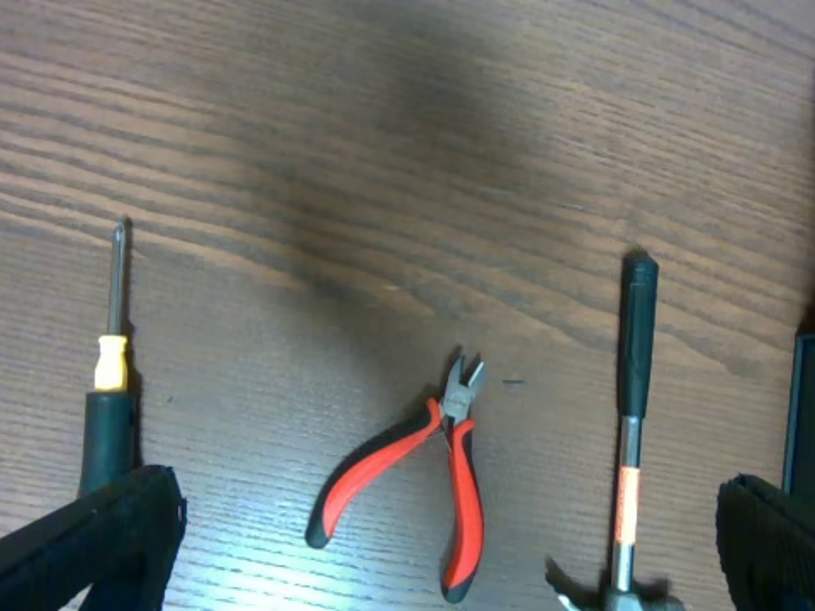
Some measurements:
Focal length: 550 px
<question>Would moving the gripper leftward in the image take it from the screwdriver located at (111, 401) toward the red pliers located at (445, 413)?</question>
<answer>no</answer>
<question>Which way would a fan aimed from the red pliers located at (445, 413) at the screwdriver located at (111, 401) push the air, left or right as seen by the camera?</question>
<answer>left</answer>
